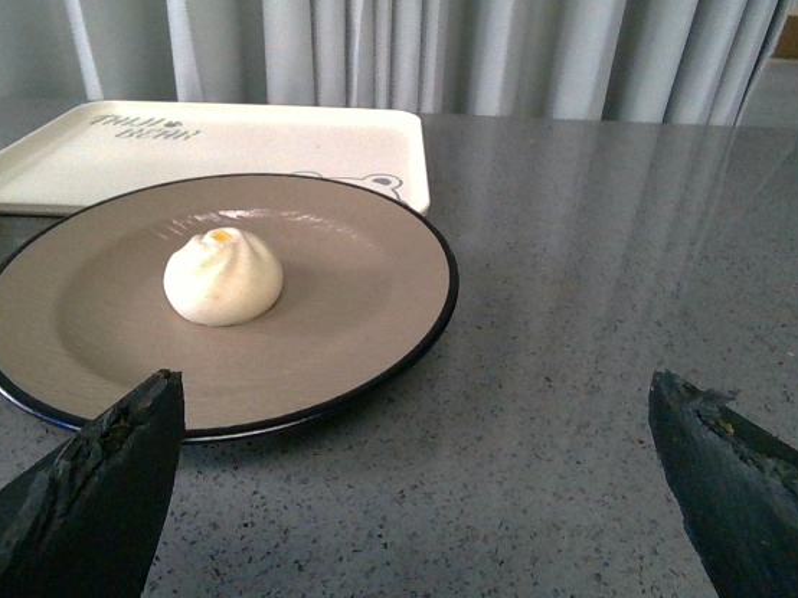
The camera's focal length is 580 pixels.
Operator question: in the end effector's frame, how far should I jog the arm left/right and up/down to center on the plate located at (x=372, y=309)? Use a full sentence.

The alignment correction needed for the plate located at (x=372, y=309) in the tool frame is 1 mm to the left and 95 mm down.

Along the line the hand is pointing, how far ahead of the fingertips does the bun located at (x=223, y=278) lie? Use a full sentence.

The axial distance from the jaws to the bun located at (x=223, y=278) is 153 mm.

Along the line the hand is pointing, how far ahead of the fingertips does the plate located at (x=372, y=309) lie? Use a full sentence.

The axial distance from the jaws to the plate located at (x=372, y=309) is 160 mm.

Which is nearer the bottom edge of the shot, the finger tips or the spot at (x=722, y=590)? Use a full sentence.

The spot at (x=722, y=590) is closer to the bottom edge than the finger tips.

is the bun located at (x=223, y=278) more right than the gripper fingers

no

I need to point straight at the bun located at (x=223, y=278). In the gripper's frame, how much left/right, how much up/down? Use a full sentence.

The sideways and vertical offset from the gripper's axis to the bun located at (x=223, y=278) is 71 mm to the left and 73 mm down.

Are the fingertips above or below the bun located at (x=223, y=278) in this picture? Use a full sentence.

The fingertips appear below the bun located at (x=223, y=278) in the picture.

